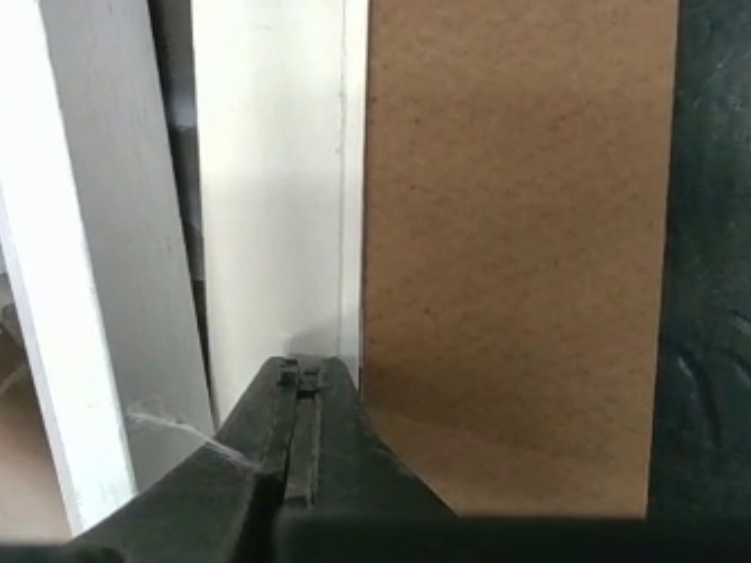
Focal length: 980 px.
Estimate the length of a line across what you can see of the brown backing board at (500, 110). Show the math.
Actual span ~ 4.0 cm
Endpoints: (367, 106), (670, 116)
Span in the image = sqrt((670 - 367)**2 + (116 - 106)**2) = 303 px
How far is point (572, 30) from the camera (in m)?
0.122
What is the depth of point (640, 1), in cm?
11.8
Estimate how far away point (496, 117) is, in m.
0.129
